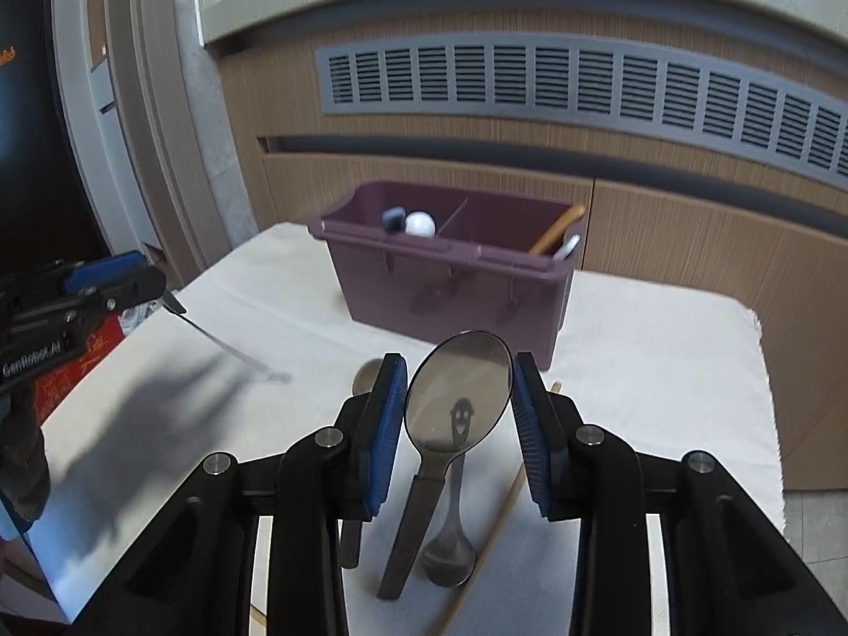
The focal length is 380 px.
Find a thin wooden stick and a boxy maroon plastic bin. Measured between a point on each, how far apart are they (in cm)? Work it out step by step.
Thin wooden stick: at (505, 510), depth ~ 18.6 cm
Boxy maroon plastic bin: at (474, 275), depth ~ 23.8 cm
Gap in the image plane ~ 13.6 cm
Depth gap = 23.8 - 18.6 = 5.2 cm
Distance = sqrt(gap in the image plane**2 + depth gap**2) = sqrt(13.6**2 + 5.2**2) = 14.6 cm
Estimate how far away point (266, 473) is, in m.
0.068
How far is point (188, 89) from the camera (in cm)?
38.0
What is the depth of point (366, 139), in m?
0.407
